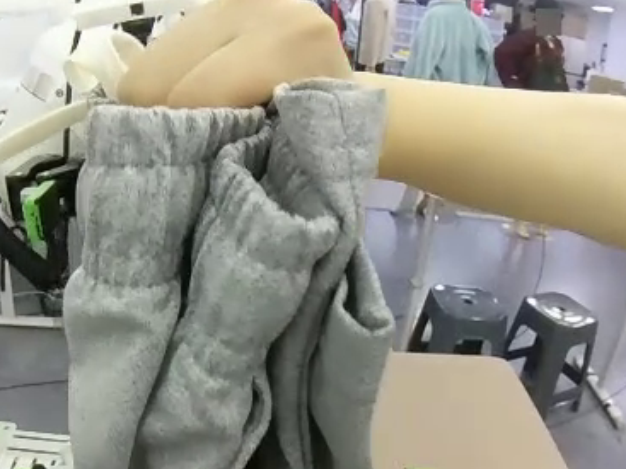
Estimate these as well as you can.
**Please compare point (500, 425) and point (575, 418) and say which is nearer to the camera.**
point (500, 425)

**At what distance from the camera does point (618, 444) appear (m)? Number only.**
2.14

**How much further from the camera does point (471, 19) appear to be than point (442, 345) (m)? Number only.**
1.56

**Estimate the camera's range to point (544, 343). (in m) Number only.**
2.18

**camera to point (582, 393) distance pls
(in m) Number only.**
2.45

